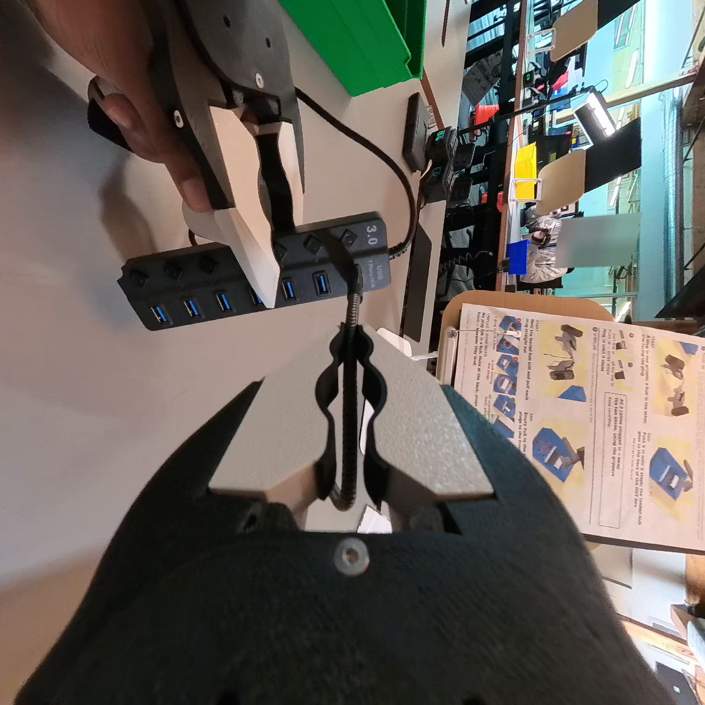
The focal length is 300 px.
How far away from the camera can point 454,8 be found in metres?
0.764

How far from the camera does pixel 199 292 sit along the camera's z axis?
194 millimetres

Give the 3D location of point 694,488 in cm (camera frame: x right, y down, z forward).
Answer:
(45.2, 17.9, 39.1)

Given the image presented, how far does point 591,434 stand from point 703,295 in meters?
5.900

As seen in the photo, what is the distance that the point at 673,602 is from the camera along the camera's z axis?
499.7cm

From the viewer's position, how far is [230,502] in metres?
0.062

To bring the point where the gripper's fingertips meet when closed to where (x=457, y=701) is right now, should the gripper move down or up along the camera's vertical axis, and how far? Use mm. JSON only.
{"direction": "down", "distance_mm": 58}

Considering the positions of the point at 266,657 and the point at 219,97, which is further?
the point at 219,97

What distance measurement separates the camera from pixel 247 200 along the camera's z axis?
0.155 meters

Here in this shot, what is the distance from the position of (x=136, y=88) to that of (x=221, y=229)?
0.221ft

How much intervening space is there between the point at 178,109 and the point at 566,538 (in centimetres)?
18.7

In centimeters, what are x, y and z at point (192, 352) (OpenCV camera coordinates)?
(-14.0, 0.0, 25.9)

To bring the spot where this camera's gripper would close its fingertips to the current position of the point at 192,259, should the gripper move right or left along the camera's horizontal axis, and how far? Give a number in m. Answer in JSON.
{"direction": "left", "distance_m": 0.100}

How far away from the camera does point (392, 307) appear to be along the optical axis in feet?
1.873

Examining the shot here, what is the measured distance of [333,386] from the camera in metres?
0.105

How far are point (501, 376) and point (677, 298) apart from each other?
6.030 meters

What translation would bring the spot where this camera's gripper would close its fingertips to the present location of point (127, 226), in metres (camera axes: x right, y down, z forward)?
(-0.164, -0.078, 0.063)

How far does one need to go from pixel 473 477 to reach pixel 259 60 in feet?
0.676

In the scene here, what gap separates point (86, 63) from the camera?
0.142 m

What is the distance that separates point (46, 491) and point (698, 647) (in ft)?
21.823

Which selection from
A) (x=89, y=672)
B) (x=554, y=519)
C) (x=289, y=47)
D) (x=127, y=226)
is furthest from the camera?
(x=289, y=47)

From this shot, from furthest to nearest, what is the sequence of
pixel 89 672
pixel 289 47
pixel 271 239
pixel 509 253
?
1. pixel 509 253
2. pixel 289 47
3. pixel 271 239
4. pixel 89 672

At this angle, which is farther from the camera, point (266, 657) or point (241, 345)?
point (241, 345)

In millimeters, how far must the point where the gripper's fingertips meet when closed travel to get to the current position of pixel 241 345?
186

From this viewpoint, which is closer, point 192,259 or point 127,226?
point 192,259

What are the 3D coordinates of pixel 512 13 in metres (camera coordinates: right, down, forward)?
(1.133, -2.406, 2.096)

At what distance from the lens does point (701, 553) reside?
382 millimetres
